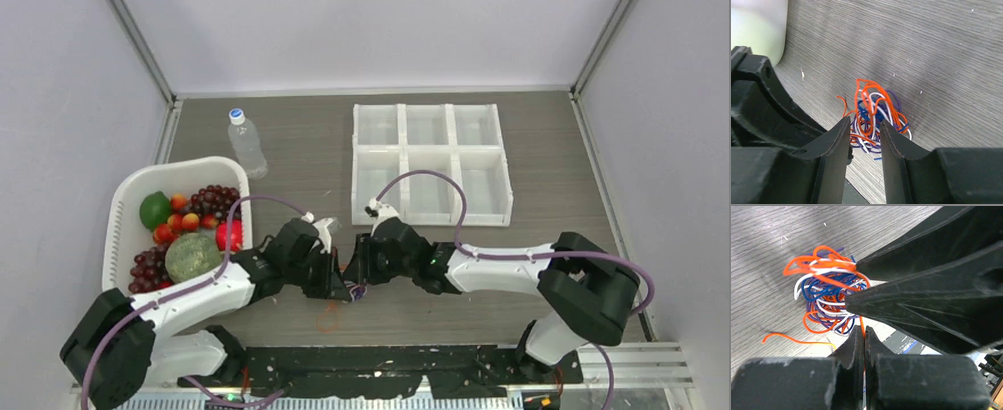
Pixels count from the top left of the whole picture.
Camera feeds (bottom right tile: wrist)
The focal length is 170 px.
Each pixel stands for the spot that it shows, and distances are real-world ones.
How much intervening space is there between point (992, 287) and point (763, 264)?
0.464 ft

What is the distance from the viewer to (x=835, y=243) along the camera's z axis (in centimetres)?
15.2

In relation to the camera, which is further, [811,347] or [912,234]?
[811,347]

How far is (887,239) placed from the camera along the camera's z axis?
186 mm

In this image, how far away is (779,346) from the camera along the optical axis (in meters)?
0.154

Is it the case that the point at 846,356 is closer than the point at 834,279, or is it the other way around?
the point at 846,356

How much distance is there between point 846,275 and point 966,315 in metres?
0.085

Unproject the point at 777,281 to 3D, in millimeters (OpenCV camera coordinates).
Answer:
(-72, -22, 134)

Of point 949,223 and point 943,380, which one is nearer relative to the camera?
point 943,380

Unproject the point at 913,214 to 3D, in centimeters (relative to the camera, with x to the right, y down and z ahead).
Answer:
(5.4, -11.2, 19.5)

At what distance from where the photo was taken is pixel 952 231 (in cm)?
8.2

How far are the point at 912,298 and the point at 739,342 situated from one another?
0.138m

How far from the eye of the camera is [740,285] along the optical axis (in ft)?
0.392

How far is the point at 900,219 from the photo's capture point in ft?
0.614

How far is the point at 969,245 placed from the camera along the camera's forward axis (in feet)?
0.267

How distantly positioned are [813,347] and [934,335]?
0.124 metres

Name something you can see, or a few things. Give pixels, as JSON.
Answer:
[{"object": "single loose orange strand", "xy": [795, 340]}, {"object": "cables", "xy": [826, 295]}]

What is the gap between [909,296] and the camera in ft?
0.286
